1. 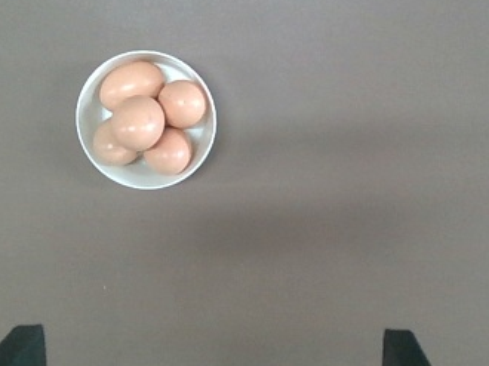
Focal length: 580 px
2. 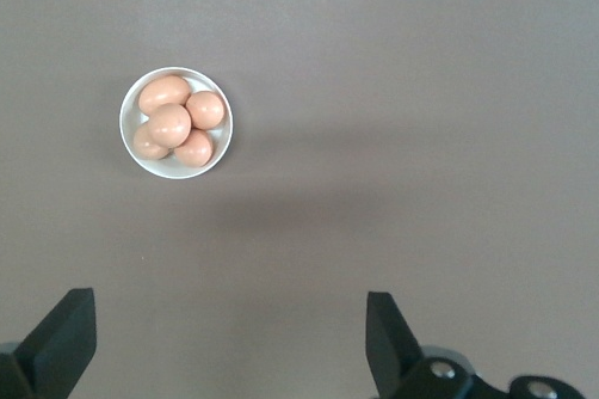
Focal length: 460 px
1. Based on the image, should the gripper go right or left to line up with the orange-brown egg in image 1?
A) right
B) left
B
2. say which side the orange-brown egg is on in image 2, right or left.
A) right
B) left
B
